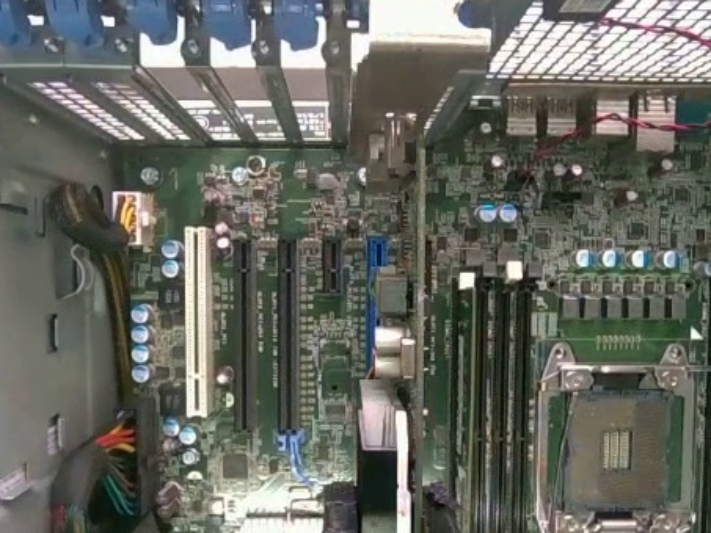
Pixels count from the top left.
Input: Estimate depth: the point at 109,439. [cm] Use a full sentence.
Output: In this image, the depth of the point at 109,439 is roughly 25 centimetres.
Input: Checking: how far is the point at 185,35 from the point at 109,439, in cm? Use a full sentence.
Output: Measured in 3D, the distance from the point at 185,35 to the point at 109,439 is 16 centimetres.
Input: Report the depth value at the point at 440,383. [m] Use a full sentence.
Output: Seen from the camera, the point at 440,383 lies at a depth of 0.29 metres.
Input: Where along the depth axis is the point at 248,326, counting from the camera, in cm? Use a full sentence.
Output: Along the camera's viewing axis, the point at 248,326 is 29 centimetres out.
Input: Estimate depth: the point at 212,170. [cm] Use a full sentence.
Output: The point at 212,170 sits 29 centimetres from the camera.
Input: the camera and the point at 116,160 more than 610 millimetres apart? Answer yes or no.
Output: no
